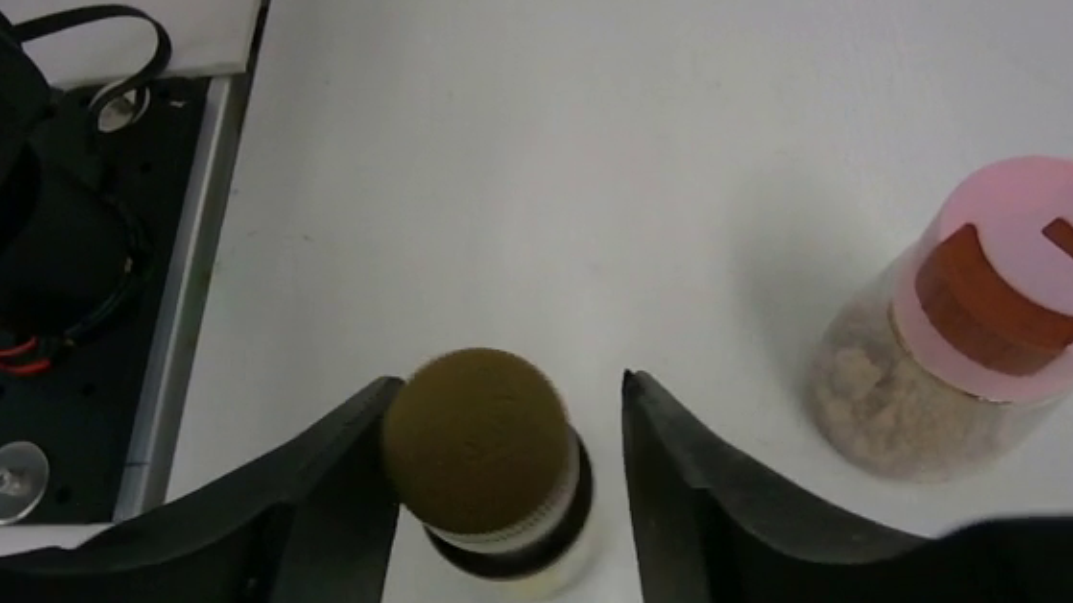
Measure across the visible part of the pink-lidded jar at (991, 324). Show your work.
True span ≈ 4.8 cm
Opposite edges: (921, 238), (1055, 401)
Apparent span = sqrt((1055 - 921)^2 + (401 - 238)^2) = 211 px
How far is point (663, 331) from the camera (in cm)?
27.2
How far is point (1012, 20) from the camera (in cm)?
30.3
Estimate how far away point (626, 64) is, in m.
0.32
